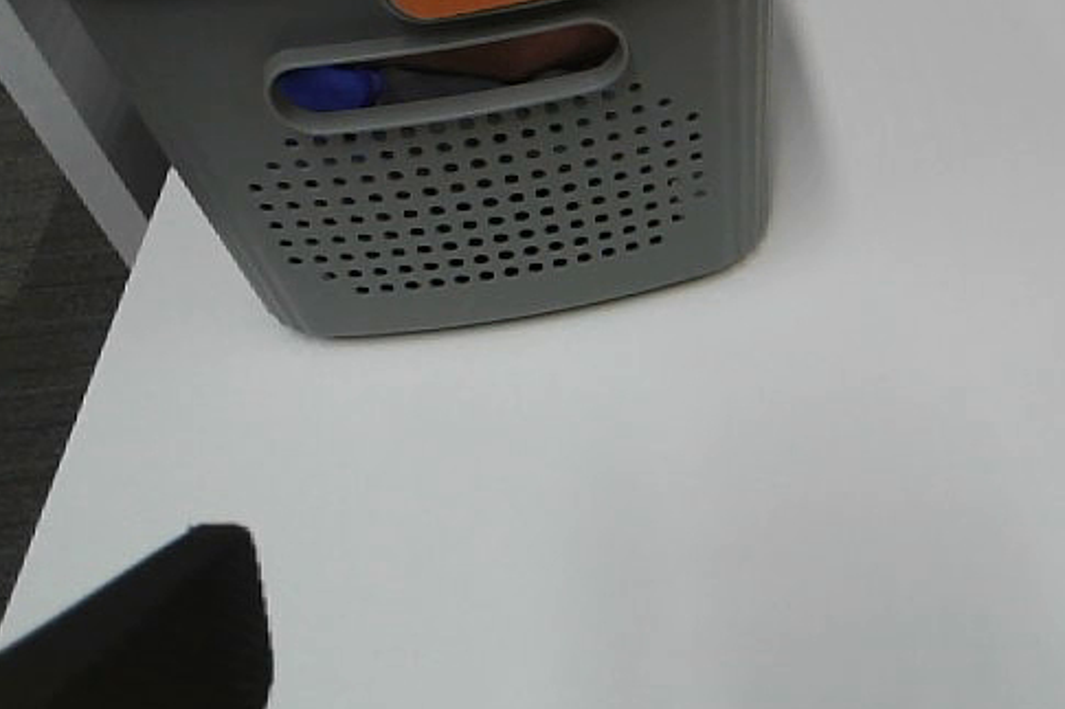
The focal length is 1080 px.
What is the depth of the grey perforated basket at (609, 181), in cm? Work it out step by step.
Real span ~ 22.5 cm
Edge pixels: (121, 80), (765, 80)
Span in pixels = 765 - 121 = 644 px
Distance from the camera = focal length * real span / span in pixels = 1080 * 22.5 / 644 = 37.7 cm
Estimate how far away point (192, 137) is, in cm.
38.1
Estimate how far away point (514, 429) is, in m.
0.441
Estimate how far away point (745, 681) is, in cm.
36.4
